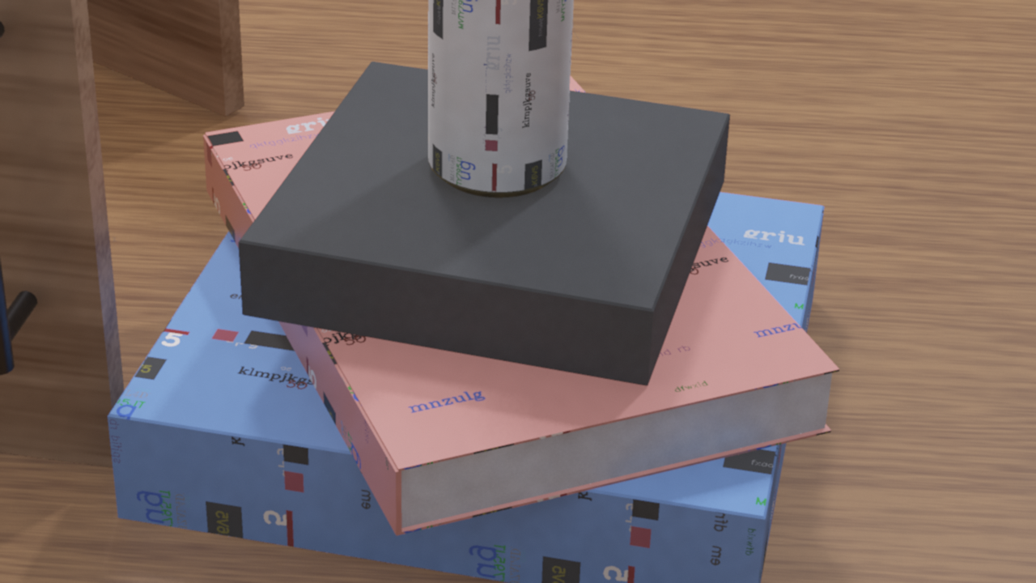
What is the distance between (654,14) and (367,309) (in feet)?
1.55

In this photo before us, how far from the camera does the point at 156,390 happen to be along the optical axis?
2.543 feet

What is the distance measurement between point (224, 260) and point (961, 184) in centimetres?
38.0

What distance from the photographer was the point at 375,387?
732mm

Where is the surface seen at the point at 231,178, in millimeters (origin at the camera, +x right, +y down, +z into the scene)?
(-118, -46, 853)

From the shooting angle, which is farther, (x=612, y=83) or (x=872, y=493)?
(x=612, y=83)

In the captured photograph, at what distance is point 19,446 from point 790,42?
52.2cm

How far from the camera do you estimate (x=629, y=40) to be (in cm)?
114.5

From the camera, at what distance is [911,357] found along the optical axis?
2.931ft

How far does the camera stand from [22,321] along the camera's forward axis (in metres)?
0.76

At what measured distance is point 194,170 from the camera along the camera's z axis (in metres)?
1.01

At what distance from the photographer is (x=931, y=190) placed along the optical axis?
101.5 cm

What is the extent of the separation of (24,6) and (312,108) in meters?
0.37

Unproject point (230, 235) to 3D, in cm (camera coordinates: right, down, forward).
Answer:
(-12.1, -2.4, 86.9)

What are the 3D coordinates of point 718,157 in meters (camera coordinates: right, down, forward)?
(0.080, -0.053, 0.826)

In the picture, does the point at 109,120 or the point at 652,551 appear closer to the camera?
the point at 652,551

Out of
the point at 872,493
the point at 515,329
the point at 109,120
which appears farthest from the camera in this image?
the point at 109,120

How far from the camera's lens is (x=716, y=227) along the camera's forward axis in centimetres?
88.5

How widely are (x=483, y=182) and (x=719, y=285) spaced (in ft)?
0.33

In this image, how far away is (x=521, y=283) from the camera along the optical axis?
0.73m

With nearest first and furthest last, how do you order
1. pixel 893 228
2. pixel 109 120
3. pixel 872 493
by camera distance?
pixel 872 493
pixel 893 228
pixel 109 120

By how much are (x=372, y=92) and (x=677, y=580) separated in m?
0.24

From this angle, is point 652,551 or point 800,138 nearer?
point 652,551
